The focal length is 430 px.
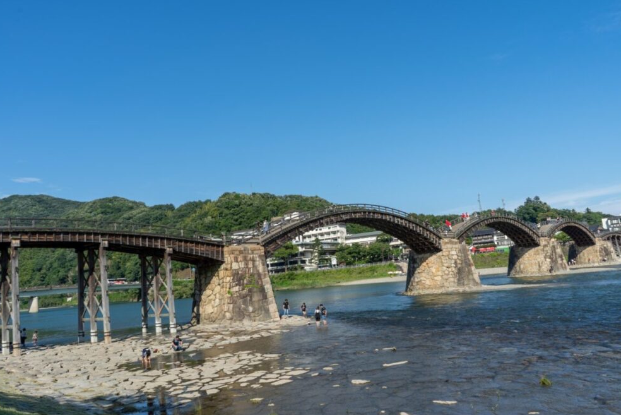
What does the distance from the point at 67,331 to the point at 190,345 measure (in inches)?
1256

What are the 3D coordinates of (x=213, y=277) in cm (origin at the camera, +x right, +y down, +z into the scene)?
(-872, 633, 3874)

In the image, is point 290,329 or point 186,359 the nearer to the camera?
point 186,359

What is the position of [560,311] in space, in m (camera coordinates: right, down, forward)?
(20.12, 8.41, 34.32)

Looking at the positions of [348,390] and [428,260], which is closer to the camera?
[348,390]

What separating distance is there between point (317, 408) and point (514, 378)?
7703 mm

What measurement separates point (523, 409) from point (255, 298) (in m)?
27.6

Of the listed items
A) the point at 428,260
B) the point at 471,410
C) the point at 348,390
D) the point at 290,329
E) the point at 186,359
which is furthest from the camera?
the point at 428,260

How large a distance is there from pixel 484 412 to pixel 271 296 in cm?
2786

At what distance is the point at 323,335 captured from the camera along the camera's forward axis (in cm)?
3031

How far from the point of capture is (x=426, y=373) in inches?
695

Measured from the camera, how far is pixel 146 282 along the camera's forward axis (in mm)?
39252

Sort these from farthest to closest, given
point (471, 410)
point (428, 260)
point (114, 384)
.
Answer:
1. point (428, 260)
2. point (114, 384)
3. point (471, 410)

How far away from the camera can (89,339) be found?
134 feet

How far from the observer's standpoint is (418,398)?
14415 mm

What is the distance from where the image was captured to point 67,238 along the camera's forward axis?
30.9 m

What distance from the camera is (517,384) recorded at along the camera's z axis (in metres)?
15.2

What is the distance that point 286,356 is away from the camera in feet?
75.8

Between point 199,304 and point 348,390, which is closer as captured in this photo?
point 348,390

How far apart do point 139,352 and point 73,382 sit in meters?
7.59

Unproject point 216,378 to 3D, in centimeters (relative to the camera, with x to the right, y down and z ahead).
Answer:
(-421, 767, 1929)

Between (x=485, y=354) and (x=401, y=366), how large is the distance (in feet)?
15.0

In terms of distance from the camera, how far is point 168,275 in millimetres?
35943
